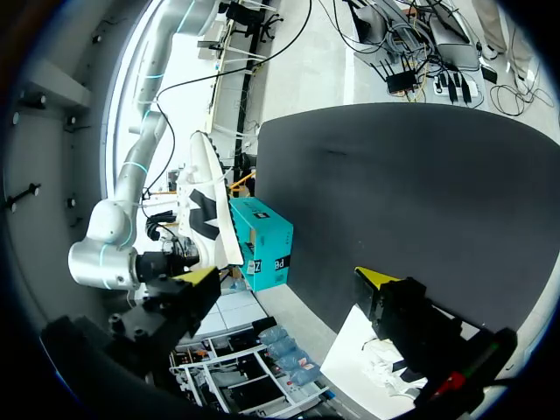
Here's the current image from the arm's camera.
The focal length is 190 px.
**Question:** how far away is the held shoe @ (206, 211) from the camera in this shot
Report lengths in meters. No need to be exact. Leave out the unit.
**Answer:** 0.31

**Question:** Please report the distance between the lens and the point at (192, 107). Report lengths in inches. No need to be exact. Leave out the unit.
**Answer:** 101

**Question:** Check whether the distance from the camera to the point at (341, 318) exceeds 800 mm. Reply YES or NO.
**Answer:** NO

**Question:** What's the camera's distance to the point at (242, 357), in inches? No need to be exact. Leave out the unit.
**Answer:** 78

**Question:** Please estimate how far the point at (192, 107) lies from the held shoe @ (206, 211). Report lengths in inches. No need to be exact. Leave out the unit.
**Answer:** 125

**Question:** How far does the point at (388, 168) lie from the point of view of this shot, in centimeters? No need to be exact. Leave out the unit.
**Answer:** 36

